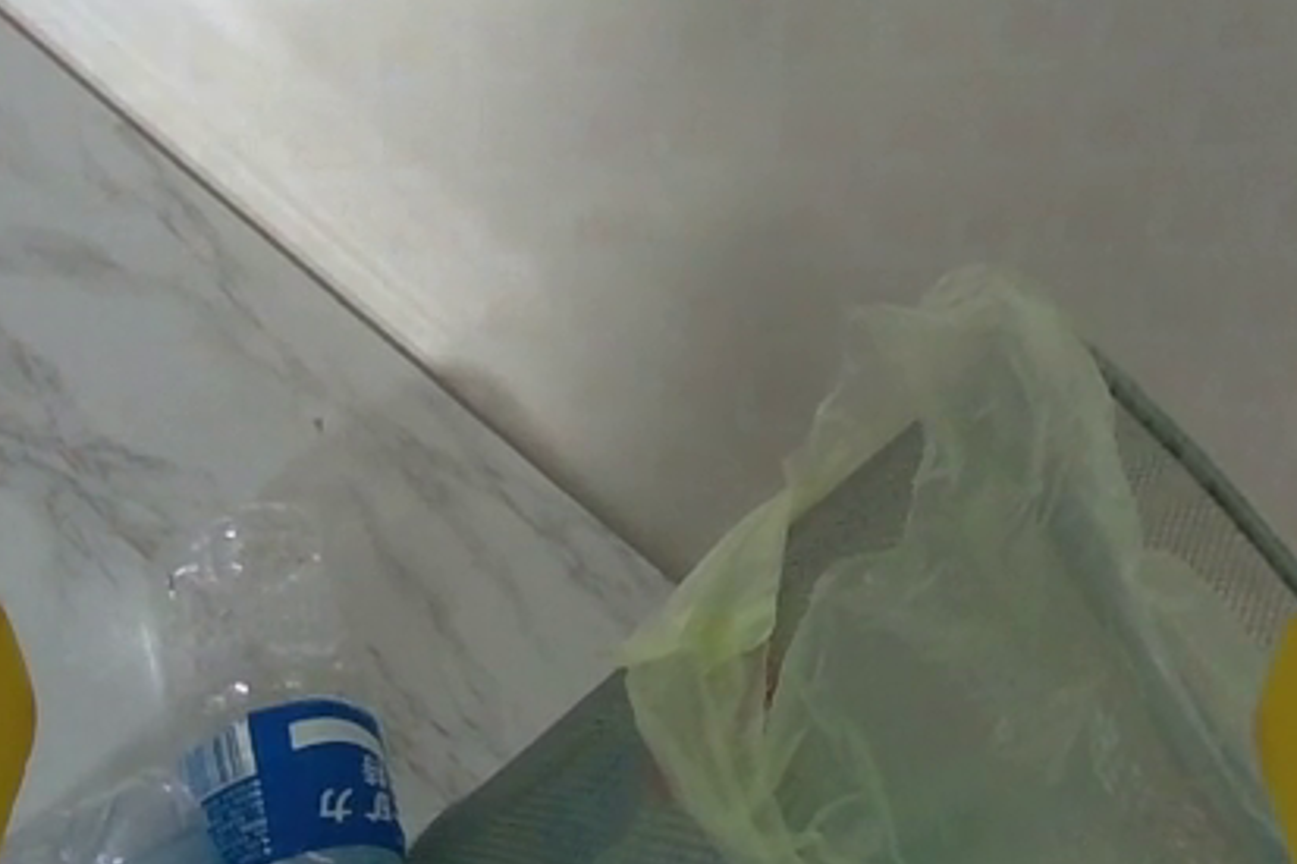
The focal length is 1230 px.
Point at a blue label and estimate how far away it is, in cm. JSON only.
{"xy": [296, 780], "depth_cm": 34.8}
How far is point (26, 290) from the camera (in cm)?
47.8
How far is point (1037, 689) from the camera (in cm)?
22.5
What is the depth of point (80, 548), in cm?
41.8
